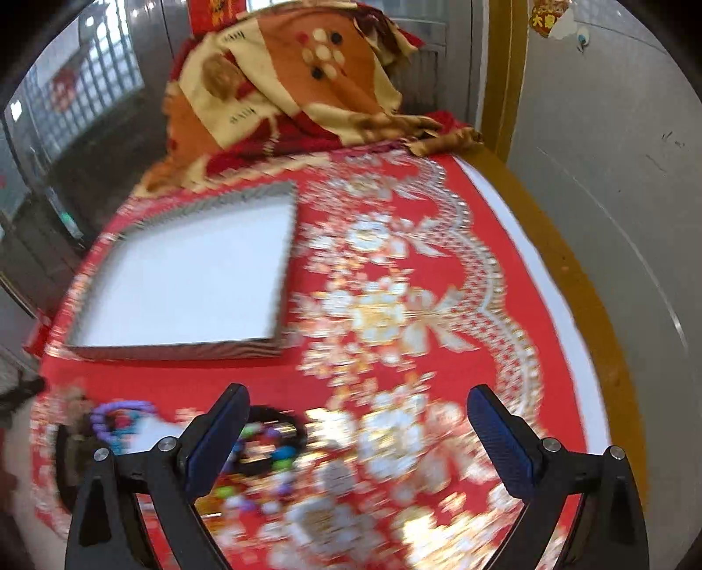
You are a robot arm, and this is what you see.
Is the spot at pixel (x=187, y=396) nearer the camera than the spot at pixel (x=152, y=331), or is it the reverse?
The spot at pixel (x=187, y=396).
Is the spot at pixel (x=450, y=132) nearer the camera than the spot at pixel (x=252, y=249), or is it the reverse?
The spot at pixel (x=252, y=249).
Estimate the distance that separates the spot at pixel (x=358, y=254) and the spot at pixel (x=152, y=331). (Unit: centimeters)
25.0cm.
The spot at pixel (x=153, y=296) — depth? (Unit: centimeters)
27.2cm.
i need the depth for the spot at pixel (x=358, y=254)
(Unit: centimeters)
28.1cm.
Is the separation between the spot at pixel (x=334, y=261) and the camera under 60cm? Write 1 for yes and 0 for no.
1
